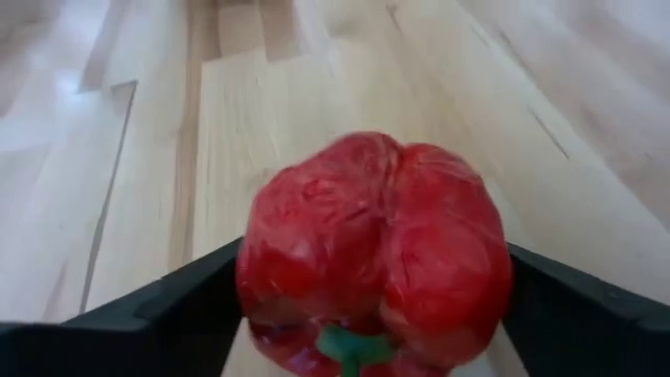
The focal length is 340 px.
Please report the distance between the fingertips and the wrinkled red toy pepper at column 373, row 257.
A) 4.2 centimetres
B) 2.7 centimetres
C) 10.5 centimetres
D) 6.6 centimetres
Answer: A)
